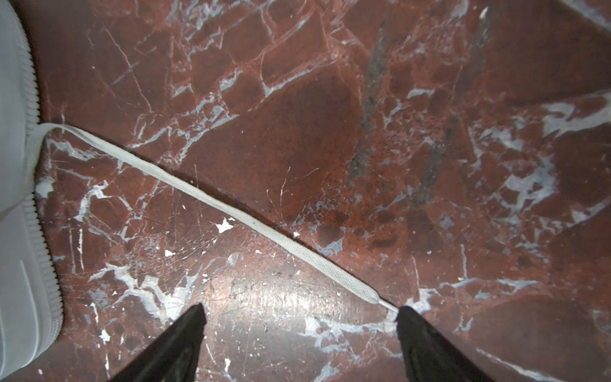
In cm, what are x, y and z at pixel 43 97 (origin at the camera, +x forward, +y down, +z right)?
(16.8, -7.0, -19.8)

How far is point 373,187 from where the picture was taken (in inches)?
5.35

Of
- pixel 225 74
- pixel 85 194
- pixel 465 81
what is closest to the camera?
pixel 465 81

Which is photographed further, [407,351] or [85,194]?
[85,194]

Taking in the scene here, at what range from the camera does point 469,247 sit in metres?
0.130

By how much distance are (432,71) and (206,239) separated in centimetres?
17.8

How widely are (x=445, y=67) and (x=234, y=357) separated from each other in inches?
9.05

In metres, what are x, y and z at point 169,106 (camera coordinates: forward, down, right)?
(0.152, -0.057, -0.090)

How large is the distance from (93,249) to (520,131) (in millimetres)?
304

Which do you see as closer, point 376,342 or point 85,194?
point 376,342

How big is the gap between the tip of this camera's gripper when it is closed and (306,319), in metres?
0.066

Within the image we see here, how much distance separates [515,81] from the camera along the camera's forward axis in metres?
0.119

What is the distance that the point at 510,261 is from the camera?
0.128m

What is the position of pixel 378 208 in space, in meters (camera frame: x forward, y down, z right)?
(0.136, 0.010, 0.051)

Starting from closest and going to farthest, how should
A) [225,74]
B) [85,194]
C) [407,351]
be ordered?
[407,351] → [225,74] → [85,194]

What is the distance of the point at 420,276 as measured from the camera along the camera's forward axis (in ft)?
0.447

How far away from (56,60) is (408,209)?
274mm

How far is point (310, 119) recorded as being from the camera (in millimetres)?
138

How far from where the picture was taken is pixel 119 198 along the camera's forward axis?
165mm

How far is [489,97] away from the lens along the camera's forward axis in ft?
0.399

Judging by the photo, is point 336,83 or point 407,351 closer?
point 407,351

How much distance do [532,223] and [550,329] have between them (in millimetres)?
61

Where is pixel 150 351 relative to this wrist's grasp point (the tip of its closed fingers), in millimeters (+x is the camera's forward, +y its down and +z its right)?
(-25, -3, -46)

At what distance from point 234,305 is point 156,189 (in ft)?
0.325

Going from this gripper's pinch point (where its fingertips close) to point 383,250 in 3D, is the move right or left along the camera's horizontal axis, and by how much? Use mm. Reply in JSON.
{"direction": "right", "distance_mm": 56}

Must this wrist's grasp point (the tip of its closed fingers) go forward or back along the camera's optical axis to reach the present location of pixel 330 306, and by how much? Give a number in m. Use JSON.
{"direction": "forward", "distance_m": 0.053}

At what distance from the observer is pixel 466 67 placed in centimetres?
12.2
